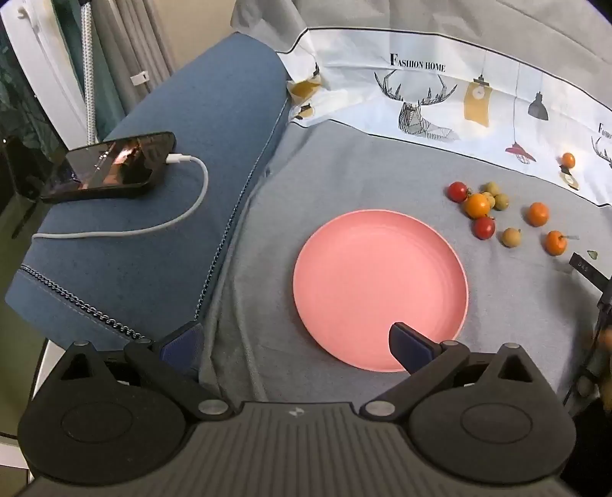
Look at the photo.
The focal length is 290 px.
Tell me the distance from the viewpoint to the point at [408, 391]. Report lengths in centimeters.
About 6.6 cm
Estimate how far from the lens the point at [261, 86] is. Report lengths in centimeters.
About 38.8 cm
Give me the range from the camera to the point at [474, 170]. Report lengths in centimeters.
About 40.7 cm
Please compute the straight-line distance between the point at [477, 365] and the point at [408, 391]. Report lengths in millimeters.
About 35 mm
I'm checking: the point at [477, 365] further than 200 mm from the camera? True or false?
False
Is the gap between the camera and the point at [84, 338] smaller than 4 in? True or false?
False
